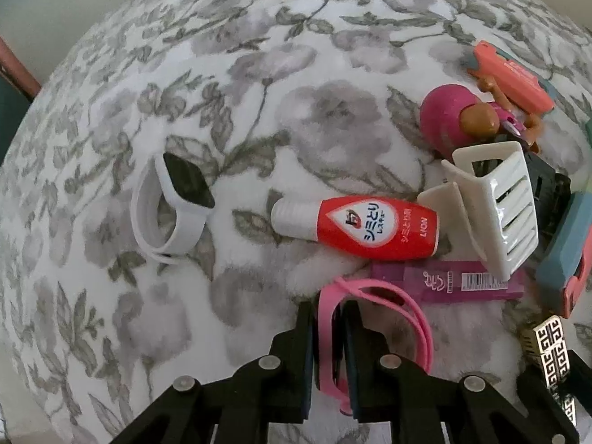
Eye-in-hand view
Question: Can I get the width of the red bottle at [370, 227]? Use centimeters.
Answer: 2.5 centimeters

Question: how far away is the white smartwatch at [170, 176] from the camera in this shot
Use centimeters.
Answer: 11.8 centimeters

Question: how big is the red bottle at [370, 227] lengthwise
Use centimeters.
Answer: 7.5 centimeters

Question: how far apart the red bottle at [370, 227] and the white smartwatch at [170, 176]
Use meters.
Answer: 0.098 meters

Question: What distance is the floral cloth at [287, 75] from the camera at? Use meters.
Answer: 0.166 meters

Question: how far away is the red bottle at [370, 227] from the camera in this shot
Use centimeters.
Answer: 11.4 centimeters

